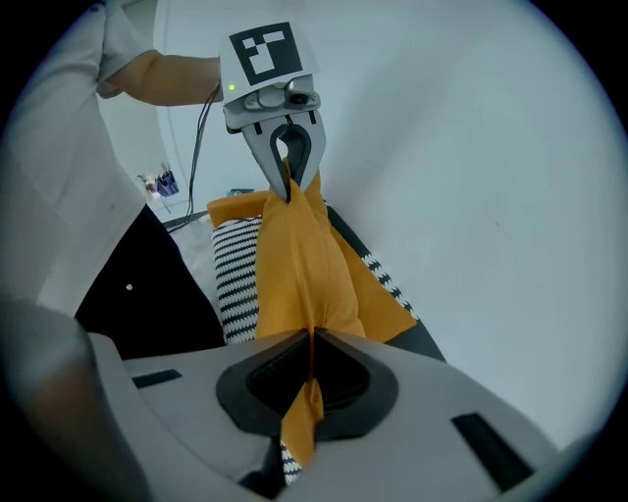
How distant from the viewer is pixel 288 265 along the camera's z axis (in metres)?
0.14

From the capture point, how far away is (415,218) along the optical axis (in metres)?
0.40

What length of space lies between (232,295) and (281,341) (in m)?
0.69

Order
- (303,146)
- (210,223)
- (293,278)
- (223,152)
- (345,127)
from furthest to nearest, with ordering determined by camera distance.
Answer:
(210,223), (223,152), (345,127), (303,146), (293,278)

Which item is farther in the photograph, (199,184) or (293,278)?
(199,184)

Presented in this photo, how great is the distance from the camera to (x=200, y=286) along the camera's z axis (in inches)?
37.09

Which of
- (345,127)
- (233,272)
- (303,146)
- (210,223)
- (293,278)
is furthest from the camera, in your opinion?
(210,223)

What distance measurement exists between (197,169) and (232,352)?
1.58 metres

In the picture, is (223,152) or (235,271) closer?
(235,271)

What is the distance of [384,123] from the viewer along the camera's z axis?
36.7cm

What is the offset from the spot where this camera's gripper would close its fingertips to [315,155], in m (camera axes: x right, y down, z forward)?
(0.007, -0.176, 0.063)

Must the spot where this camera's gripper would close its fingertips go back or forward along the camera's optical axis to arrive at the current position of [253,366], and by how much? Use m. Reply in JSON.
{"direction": "back", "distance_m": 0.052}

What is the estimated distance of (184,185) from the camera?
1.04 meters

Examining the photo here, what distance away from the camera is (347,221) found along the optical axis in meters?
0.68

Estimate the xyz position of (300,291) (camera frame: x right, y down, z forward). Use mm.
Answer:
(-13, 35, 126)

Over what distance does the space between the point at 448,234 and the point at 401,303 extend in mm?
278

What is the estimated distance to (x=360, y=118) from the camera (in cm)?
43.2

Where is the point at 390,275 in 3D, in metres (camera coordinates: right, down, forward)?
(0.291, 0.090, 0.536)

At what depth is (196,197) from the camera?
117.8cm

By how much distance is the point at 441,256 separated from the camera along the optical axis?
350 millimetres

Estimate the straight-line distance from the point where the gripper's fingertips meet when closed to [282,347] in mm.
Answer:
31

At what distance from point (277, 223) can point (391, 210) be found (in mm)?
440

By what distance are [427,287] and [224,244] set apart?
40.03 inches

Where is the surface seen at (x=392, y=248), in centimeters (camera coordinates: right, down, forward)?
(28.3, -1.2, 50.3)

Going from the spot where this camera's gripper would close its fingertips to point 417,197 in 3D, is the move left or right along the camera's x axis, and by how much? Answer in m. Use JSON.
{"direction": "right", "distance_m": 0.308}

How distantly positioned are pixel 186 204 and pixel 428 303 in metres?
1.93
